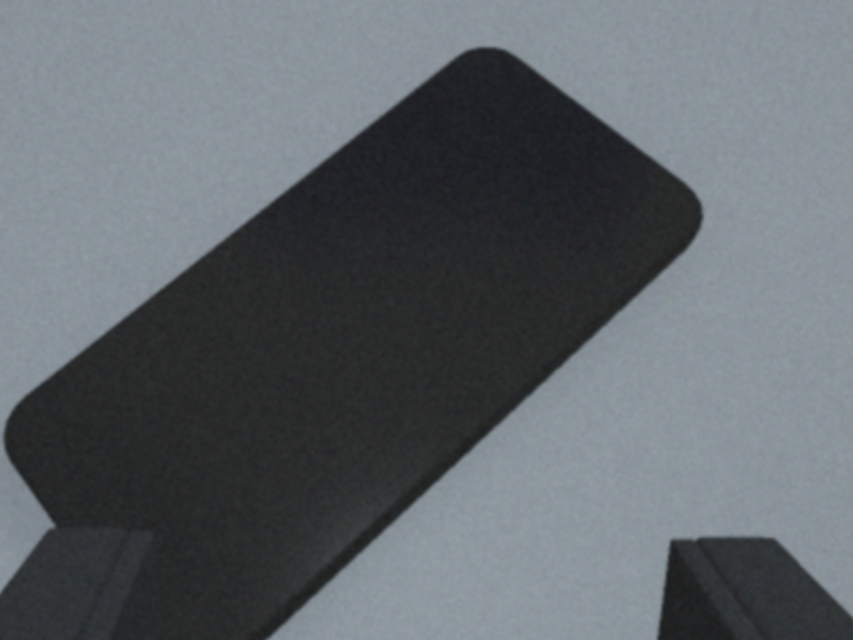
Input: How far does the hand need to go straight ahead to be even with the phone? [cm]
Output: 10.7
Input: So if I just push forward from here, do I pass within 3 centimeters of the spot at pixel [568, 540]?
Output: no
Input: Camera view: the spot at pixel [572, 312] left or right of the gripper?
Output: right
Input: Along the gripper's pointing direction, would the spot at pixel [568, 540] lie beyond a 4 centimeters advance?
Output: yes
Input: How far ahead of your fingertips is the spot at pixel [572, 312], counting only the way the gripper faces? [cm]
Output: 10.8
